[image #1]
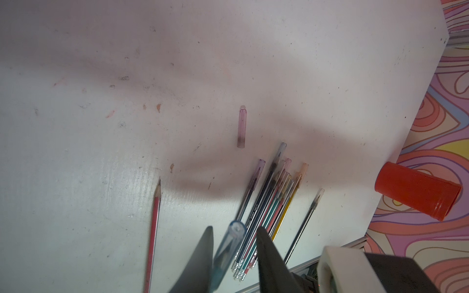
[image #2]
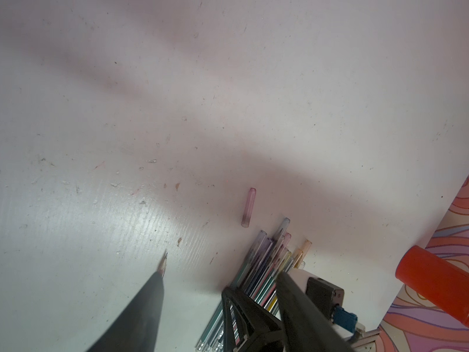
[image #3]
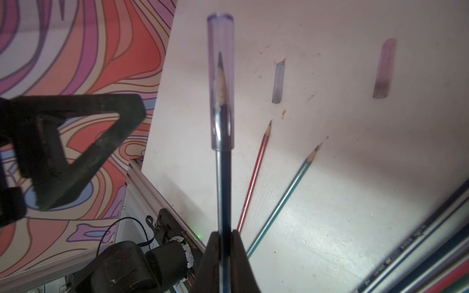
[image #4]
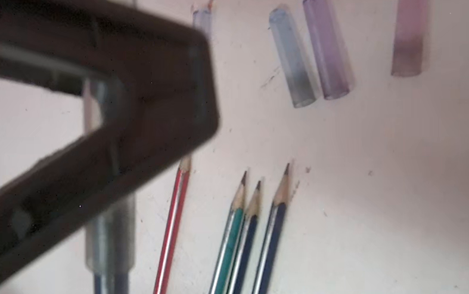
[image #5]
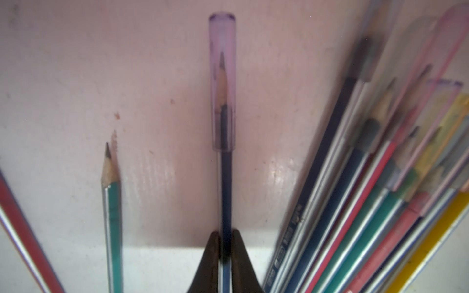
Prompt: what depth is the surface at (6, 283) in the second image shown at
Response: About 151 millimeters.

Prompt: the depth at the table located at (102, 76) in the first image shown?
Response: About 135 millimeters.

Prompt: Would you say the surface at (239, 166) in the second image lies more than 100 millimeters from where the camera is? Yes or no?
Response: Yes.

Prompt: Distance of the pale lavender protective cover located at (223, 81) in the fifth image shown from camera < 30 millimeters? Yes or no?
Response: No.

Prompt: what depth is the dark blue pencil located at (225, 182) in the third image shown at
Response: About 77 millimeters.

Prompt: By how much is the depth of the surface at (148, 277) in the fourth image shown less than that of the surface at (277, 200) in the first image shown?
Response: 45 millimeters.

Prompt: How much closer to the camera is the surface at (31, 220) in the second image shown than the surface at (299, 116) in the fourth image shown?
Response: 74 millimeters.

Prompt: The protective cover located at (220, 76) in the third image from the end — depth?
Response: About 66 millimeters.

